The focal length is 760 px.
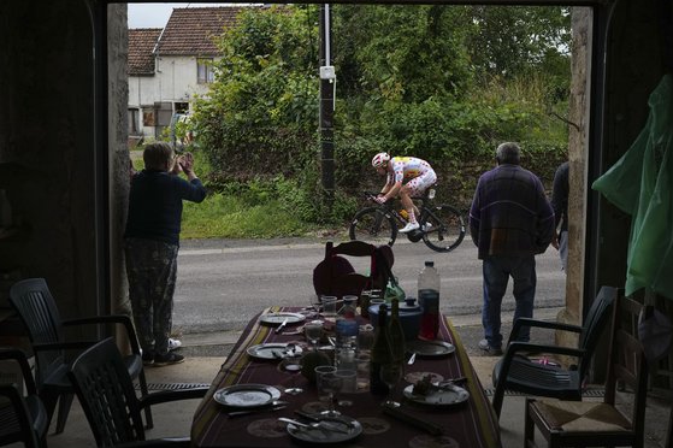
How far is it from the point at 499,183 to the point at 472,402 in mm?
3169

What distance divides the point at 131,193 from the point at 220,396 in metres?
2.97

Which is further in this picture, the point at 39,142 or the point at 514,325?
the point at 39,142

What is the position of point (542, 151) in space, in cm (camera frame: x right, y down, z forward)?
(373, -132, 1372)

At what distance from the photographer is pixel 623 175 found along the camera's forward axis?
4.63m

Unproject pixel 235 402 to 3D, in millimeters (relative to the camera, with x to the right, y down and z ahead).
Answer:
(-332, 588, 2522)

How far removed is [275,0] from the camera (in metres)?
5.01

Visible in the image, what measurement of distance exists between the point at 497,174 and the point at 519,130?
8884mm

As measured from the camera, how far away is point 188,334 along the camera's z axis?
6.61m

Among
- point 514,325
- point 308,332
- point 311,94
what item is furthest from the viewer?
point 311,94

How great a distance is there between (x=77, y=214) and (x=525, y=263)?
3.14 m

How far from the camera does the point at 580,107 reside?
5.29 m

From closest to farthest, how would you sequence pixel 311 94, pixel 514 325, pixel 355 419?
pixel 355 419, pixel 514 325, pixel 311 94

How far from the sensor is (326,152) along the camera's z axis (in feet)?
41.7

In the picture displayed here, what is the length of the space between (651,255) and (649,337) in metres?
1.16

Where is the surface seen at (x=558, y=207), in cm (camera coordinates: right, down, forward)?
(172, -13, 588)

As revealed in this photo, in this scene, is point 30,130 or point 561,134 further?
point 561,134

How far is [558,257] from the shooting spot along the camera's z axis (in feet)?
34.9

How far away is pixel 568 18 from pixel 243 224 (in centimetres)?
931

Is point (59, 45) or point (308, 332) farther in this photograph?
point (59, 45)

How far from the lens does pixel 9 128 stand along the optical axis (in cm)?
475

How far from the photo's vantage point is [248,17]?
14997mm

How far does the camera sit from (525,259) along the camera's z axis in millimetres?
5529
